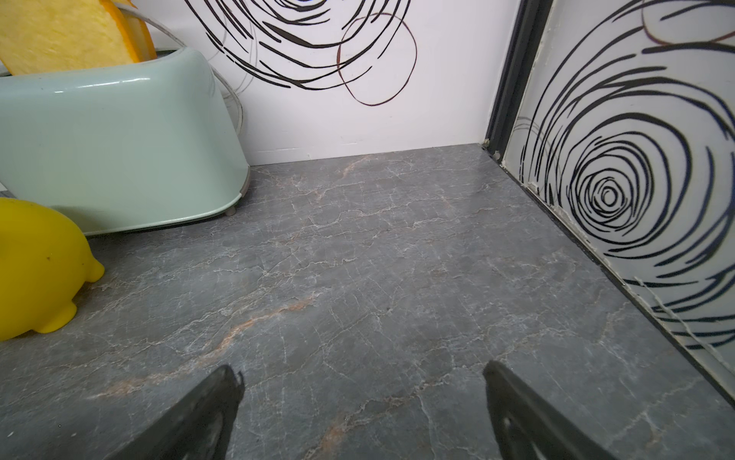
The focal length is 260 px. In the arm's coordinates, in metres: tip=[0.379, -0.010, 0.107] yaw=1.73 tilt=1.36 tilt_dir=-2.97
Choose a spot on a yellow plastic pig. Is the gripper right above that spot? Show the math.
Yellow plastic pig: at (65, 264)
Going straight down, the gripper lands at: (370, 453)
Error right in the picture ≈ -0.271 m
Error up in the picture ≈ 0.117 m
Picture right, in the arm's axes = (cos(yaw), sin(yaw)) = (cos(1.73), sin(1.73)) = (-0.159, 0.987)
Picture up, in the arm's axes = (-sin(yaw), cos(yaw)) = (-0.987, -0.159)
Move = error right * picture right + error up * picture up = -0.271 * (-0.159, 0.987) + 0.117 * (-0.987, -0.159) = (-0.072, -0.286) m
Goal = tip + move = (0.379, -0.010) + (-0.072, -0.286) = (0.307, -0.296) m
Length of the move = sqrt((-0.072)^2 + (-0.286)^2) = 0.295 m
Lined up (within 0.02 m)? 0.295 >= 0.02, so no
